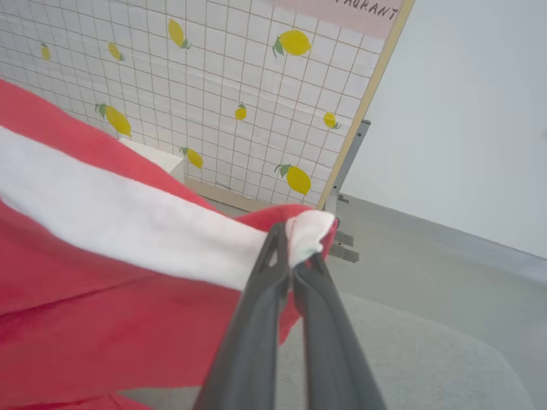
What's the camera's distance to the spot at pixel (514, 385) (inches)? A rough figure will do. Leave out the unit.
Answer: 15
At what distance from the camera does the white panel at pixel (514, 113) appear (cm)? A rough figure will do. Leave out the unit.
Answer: 73
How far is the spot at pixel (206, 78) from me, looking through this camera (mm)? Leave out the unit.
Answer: 720
